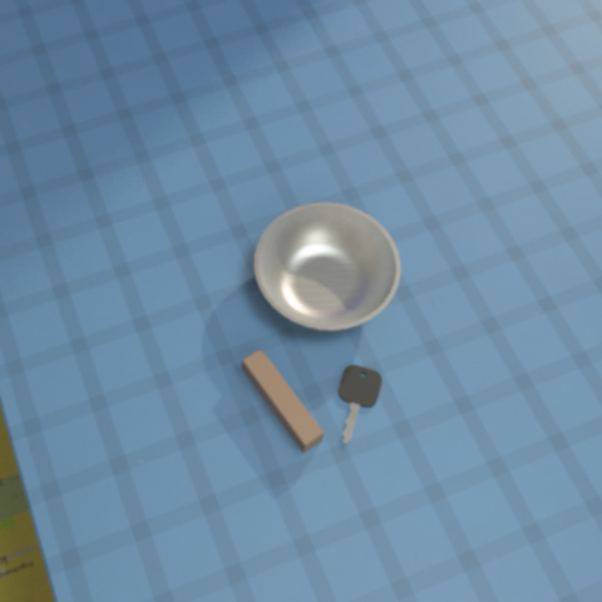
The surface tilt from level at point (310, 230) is 51 deg.
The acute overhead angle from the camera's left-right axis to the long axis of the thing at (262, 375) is 54 deg.
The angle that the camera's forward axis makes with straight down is 27 deg.
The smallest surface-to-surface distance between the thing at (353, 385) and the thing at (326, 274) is 25 mm.
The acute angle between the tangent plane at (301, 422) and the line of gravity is 90 deg.
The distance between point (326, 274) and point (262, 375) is 99 mm.
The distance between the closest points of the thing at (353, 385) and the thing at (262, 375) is 14 mm.
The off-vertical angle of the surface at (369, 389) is 90 deg.
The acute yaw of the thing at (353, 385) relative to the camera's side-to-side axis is 74 deg.
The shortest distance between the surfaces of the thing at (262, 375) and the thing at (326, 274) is 26 mm.
